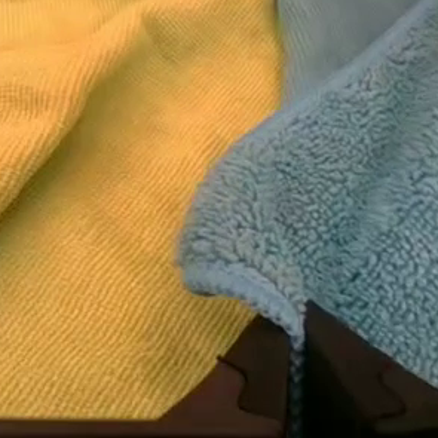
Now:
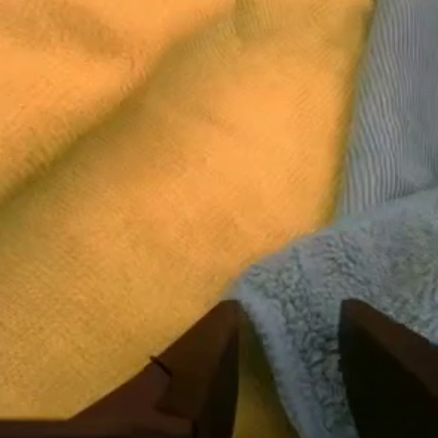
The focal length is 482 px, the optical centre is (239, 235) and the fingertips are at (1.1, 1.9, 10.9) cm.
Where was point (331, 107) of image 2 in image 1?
[267, 85]
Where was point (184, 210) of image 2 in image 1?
[140, 203]
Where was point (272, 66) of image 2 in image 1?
[205, 72]
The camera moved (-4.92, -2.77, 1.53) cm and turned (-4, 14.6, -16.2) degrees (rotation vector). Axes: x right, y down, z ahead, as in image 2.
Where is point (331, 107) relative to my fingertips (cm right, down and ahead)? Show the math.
Match in image 1: (267, 85)
Lens distortion: small
Corrected for the turn = (267, 85) rotated by (4, -14.6, 16.2) degrees = (191, 43)
Parallax in x = 191 − 331 = -140 px
Pixels from centre = 191 − 239 = -48 px
Depth = (focal length × move right − pixels from centre × move ahead) / parallax = (482 × (-4.92) − (-48) × 1.53) / (-140) = (-2371.44 − (-73.44)) / (-140) = -2298 / (-140) = 16.4 cm
Right of the camera = (x − centre x) × depth / focal length = (331 − 239) × 16.4 / 482 = 3.1 cm
Down from the camera = (y − centre y) × depth / focal length = (107 − 235) × 16.4 / 482 = -4.4 cm
Offset = (right, down, depth) − fingertips = (3.1, -4.4, 16.4) − (1.1, 1.9, 10.9) = (2.0, -6.3, 5.5) cm
Between the fingers? no
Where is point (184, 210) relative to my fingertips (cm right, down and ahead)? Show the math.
Match in image 1: (140, 203)
Lens distortion: small
Corrected for the turn = (140, 203) rotated by (4, -14.6, 16.2) degrees = (22, 117)
Parallax in x = 22 − 184 = -162 px
Pixels from centre = 22 − 239 = -217 px
Depth = (focal length × move right − pixels from centre × move ahead) / parallax = (482 × (-4.92) − (-217) × 1.53) / (-162) = (-2371.44 − (-332.01)) / (-162) = -2039.43 / (-162) = 12.6 cm
Right of the camera = (x − centre x) × depth / focal length = (184 − 239) × 12.6 / 482 = -1.4 cm
Down from the camera = (y − centre y) × depth / focal length = (210 − 235) × 12.6 / 482 = -0.7 cm
Offset = (right, down, depth) − fingertips = (-1.4, -0.7, 12.6) − (1.1, 1.9, 10.9) = (-2.5, -2.6, 1.7) cm
Between the fingers? no
